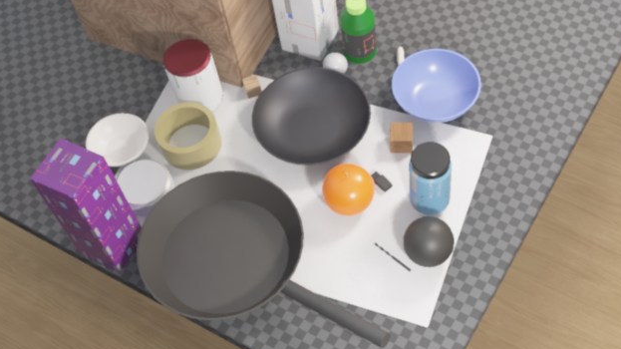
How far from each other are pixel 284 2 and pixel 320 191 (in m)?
0.302

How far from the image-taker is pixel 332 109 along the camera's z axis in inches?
59.02

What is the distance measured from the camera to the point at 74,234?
1.337 meters

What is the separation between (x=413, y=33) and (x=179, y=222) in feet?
1.654

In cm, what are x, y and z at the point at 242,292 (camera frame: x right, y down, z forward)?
(-9.7, 16.9, 134.5)

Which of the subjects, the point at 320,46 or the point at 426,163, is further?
the point at 320,46

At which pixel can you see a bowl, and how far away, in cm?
(119, 139), 151.0 cm

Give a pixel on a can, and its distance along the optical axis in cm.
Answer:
(145, 184), 142.2 cm

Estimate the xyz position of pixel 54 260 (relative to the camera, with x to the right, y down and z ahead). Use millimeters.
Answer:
(-606, 205, 2260)

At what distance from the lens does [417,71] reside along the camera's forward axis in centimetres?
150.3

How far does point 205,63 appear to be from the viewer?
143.9 cm

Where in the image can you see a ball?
(429, 241)

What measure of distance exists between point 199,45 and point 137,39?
0.157m

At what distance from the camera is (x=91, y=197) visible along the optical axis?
1242 mm

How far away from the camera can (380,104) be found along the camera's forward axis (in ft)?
4.922

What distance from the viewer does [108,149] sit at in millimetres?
1502

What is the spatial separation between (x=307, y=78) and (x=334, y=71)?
46mm

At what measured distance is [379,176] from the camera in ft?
4.646
